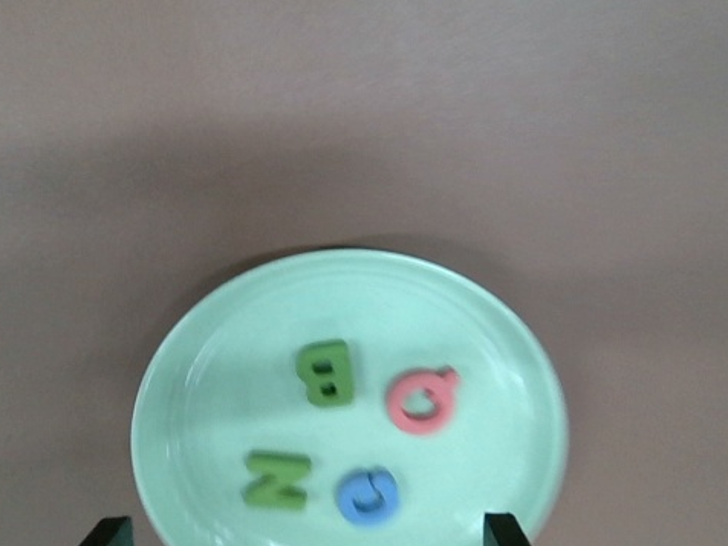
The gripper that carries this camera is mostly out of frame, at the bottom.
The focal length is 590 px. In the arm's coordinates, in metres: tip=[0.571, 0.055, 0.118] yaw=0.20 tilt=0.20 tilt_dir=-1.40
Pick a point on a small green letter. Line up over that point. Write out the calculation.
Small green letter: at (321, 364)
Spot straight below the gripper: (322, 362)
Offset right in the image ≈ -0.001 m
Offset up in the image ≈ -0.003 m
Image right, in the arm's axes = (cos(yaw), sin(yaw)) = (cos(0.20), sin(0.20)) = (0.980, 0.199)
Image up, in the arm's axes = (-sin(yaw), cos(yaw)) = (-0.199, 0.980)
Move = offset right × image right + offset up × image up = -0.001 × (0.980, 0.199) + (-0.003) × (-0.199, 0.980) = (0.000, -0.003) m
New position = tip + move = (0.571, 0.055) + (0.000, -0.003) = (0.571, 0.052) m
Distance to move = √(0.000² + (-0.003)²) = 0.003 m
Lined up before moving (within 0.02 m)? 0.003 < 0.02, so yes
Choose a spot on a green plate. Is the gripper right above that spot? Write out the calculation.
Green plate: at (224, 392)
Spot straight below the gripper: (322, 362)
Offset right in the image ≈ -0.047 m
Offset up in the image ≈ -0.017 m
Image right, in the arm's axes = (cos(yaw), sin(yaw)) = (cos(0.20), sin(0.20)) = (0.980, 0.199)
Image up, in the arm's axes = (-sin(yaw), cos(yaw)) = (-0.199, 0.980)
Move = offset right × image right + offset up × image up = -0.047 × (0.980, 0.199) + (-0.017) × (-0.199, 0.980) = (-0.043, -0.026) m
New position = tip + move = (0.571, 0.055) + (-0.043, -0.026) = (0.528, 0.029) m
Distance to move = √((-0.043)² + (-0.026)²) = 0.050 m
Lined up (within 0.02 m)? 0.050 ≥ 0.02, so no
